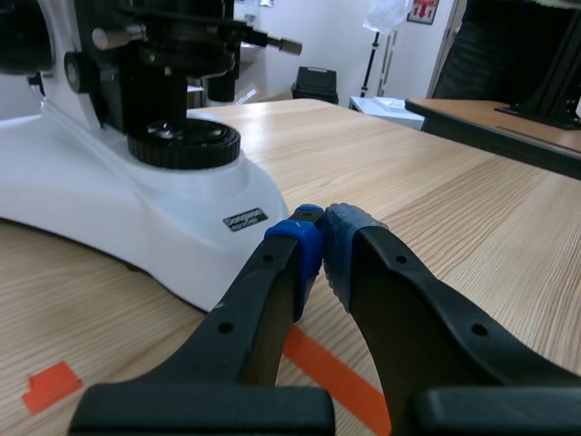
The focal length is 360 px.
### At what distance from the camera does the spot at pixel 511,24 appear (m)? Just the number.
1.121

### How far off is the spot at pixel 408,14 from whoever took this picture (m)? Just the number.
2.396

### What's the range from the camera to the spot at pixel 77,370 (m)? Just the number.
0.164

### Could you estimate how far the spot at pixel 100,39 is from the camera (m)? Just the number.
0.133

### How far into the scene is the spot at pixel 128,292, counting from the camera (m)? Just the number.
0.211

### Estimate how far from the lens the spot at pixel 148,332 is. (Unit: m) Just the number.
0.187

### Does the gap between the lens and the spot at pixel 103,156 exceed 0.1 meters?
Yep.

